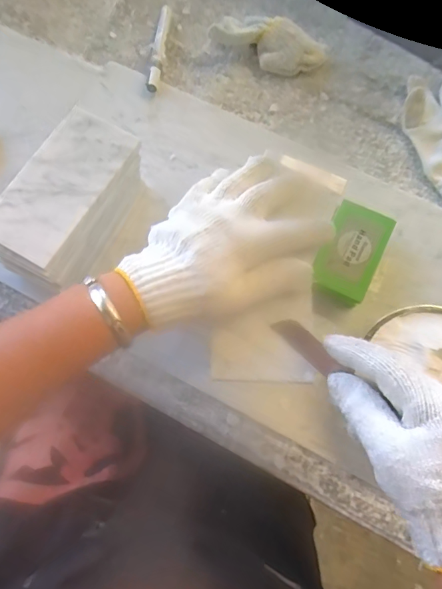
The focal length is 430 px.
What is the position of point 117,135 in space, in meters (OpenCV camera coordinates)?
(-0.099, -0.152, 0.414)

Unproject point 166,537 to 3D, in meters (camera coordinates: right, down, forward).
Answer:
(-0.060, 0.264, 0.469)

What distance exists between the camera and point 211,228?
304 millimetres

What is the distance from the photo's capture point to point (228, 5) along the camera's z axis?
58.7 centimetres

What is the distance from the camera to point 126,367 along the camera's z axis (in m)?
0.44

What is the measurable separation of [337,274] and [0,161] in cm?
40.0

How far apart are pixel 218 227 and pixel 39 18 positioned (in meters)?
0.48

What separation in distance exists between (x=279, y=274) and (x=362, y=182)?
232 millimetres

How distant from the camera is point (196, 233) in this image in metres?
0.30

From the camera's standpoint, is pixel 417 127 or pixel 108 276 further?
pixel 417 127

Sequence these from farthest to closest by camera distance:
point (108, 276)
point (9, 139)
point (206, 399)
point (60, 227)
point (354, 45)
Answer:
point (354, 45)
point (9, 139)
point (206, 399)
point (60, 227)
point (108, 276)

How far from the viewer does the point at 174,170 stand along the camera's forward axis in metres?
0.50

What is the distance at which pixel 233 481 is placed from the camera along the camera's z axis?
1.984ft

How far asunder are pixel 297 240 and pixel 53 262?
0.702ft

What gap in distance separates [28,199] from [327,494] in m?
0.39

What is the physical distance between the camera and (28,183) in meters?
0.40

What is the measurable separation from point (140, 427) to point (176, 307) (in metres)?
0.32

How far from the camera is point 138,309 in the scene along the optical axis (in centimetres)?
29.4

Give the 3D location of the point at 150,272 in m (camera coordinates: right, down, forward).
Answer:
(-0.049, -0.015, 0.300)

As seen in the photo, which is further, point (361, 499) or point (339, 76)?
point (339, 76)

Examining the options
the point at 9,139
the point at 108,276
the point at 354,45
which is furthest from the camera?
the point at 354,45

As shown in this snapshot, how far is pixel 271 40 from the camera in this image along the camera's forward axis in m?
0.53

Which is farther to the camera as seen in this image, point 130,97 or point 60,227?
point 130,97
